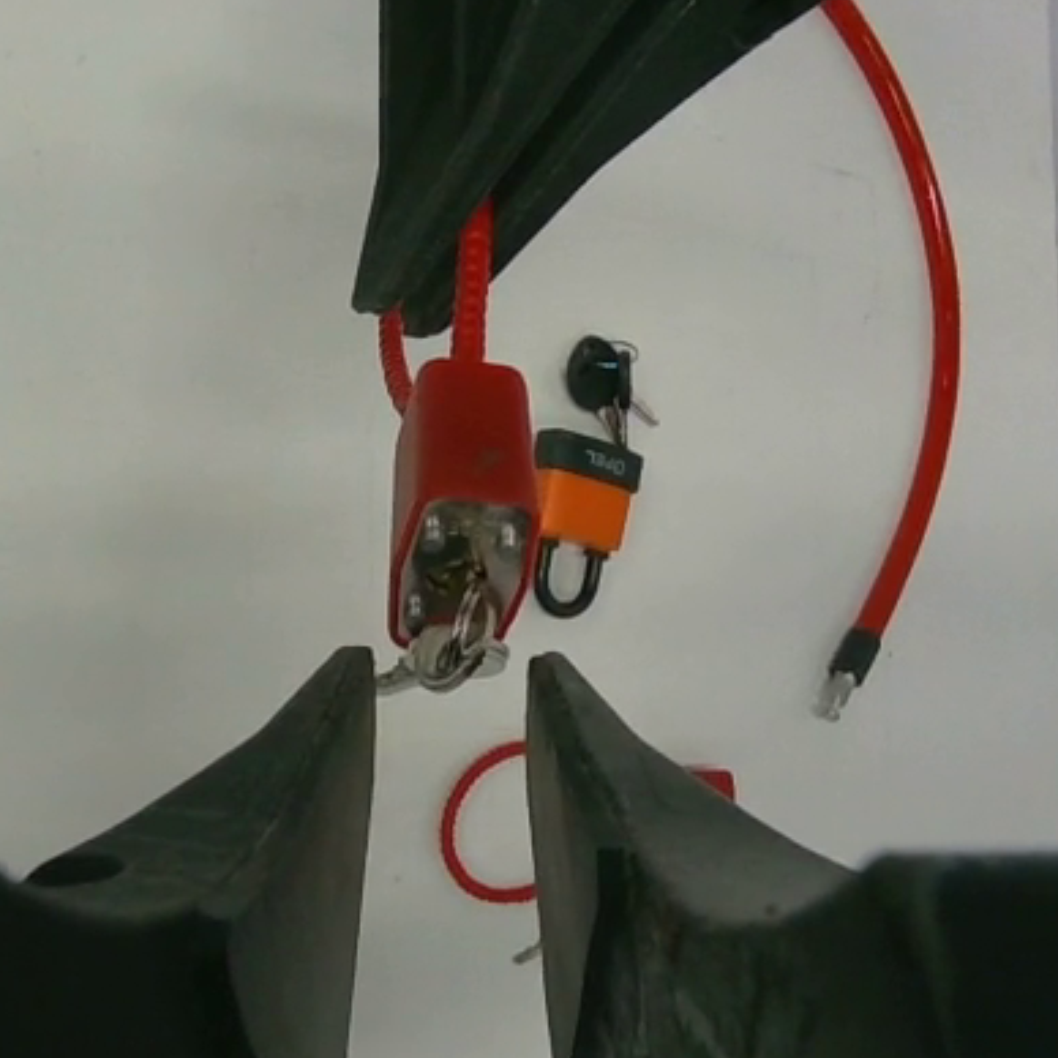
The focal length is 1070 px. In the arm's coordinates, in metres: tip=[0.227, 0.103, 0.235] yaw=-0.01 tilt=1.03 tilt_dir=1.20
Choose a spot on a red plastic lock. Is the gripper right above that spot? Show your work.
Red plastic lock: pixel (464, 522)
Where the gripper would land: (449, 680)
Offset right in the picture: about -0.004 m
Offset up in the picture: about 0.021 m
Picture right, in the arm's axes = (cos(yaw), sin(yaw)) = (cos(-0.01), sin(-0.01)) = (1.000, -0.010)
Picture up, in the arm's axes = (-sin(yaw), cos(yaw)) = (0.010, 1.000)
Move = offset right * picture right + offset up * picture up = -0.004 * (1.000, -0.010) + 0.021 * (0.010, 1.000) = (-0.004, 0.021) m
Target = tip + move = (0.227, 0.103) + (-0.004, 0.021) = (0.223, 0.124) m
Distance to move = sqrt((-0.004)^2 + 0.021^2) = 0.021 m
Lined up (within 0.02 m)? 0.021 >= 0.02, so no
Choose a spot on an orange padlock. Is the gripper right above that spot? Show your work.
Orange padlock: pixel (587, 478)
Where the gripper would land: (449, 680)
Offset right in the picture: about 0.182 m
Offset up in the picture: about 0.063 m
Picture right, in the arm's axes = (cos(yaw), sin(yaw)) = (cos(-0.01), sin(-0.01)) = (1.000, -0.010)
Picture up, in the arm's axes = (-sin(yaw), cos(yaw)) = (0.010, 1.000)
Move = offset right * picture right + offset up * picture up = 0.182 * (1.000, -0.010) + 0.063 * (0.010, 1.000) = (0.183, 0.061) m
Target = tip + move = (0.227, 0.103) + (0.183, 0.061) = (0.410, 0.164) m
Distance to move = sqrt(0.183^2 + 0.061^2) = 0.193 m
Lined up (within 0.02 m)? 0.193 >= 0.02, so no
